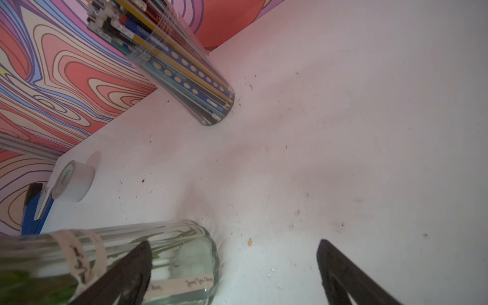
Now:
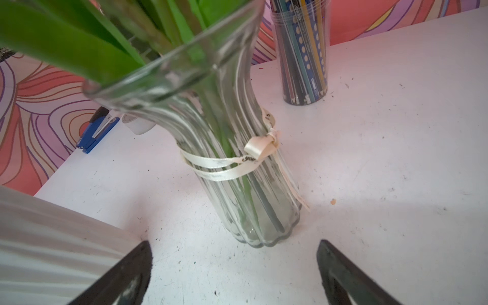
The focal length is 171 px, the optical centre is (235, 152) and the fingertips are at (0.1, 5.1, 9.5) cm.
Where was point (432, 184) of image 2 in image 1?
[330, 195]
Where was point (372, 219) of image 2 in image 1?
[284, 255]
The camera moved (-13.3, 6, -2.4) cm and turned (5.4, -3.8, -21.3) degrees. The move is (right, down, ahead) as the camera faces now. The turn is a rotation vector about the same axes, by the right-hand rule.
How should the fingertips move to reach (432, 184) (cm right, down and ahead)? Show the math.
In image 1: (330, 195)
Lens distortion: small
Without the rotation = (330, 195) rotated by (-5.4, 3.8, 21.3) degrees = (322, 251)
Disparity in x = 322 - 432 = -110 px
Pixels from centre = 322 - 235 = 87 px
Depth = (focal length × move right - pixels from centre × move ahead) / disparity = (171 × (-13.3) - 87 × (-2.4)) / (-110) = (-2274.3 - (-208.8)) / (-110) = -2065.5 / (-110) = 18.8 cm
Right of the camera ≈ 21.7 cm
Down from the camera ≈ 3.3 cm
Offset = (right, down, depth) - fingertips = (21.7, 3.3, 18.8) - (0.1, 5.1, 9.5) = (21.6, -1.8, 9.3) cm
Between the fingers? no
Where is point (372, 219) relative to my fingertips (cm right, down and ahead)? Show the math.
In image 1: (284, 255)
Lens distortion: small
Without the rotation = (284, 255) rotated by (-5.4, 3.8, 21.3) degrees = (252, 294)
Disparity in x = 252 - 372 = -120 px
Pixels from centre = 252 - 235 = 17 px
Depth = (focal length × move right - pixels from centre × move ahead) / disparity = (171 × (-13.3) - 17 × (-2.4)) / (-120) = (-2274.3 - (-40.8)) / (-120) = -2233.5 / (-120) = 18.6 cm
Right of the camera ≈ 15.0 cm
Down from the camera ≈ 6.9 cm
Offset = (right, down, depth) - fingertips = (15.0, 6.9, 18.6) - (0.1, 5.1, 9.5) = (14.9, 1.8, 9.1) cm
Between the fingers? no
